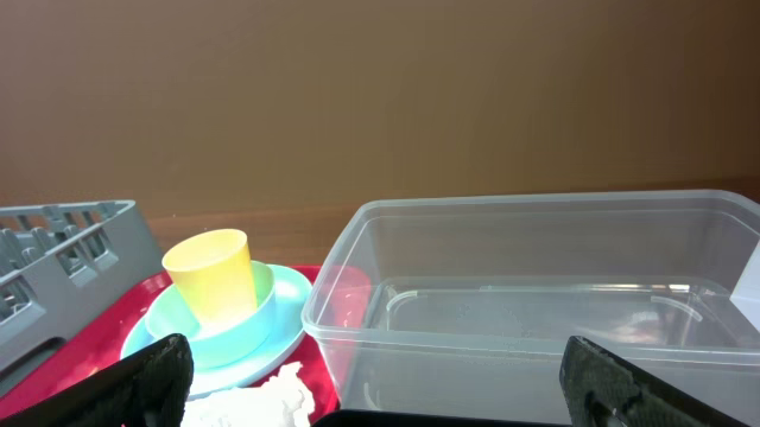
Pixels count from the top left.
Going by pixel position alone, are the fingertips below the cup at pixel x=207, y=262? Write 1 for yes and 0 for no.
1
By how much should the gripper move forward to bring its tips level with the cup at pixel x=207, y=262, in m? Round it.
0.23
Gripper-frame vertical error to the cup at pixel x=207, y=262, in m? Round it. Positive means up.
-0.12
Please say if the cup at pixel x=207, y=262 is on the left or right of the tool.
left
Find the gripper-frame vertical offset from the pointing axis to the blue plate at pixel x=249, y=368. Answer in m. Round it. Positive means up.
-0.19
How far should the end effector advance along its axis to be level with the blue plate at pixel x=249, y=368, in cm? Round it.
17
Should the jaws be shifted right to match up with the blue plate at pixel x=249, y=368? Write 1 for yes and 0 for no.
0
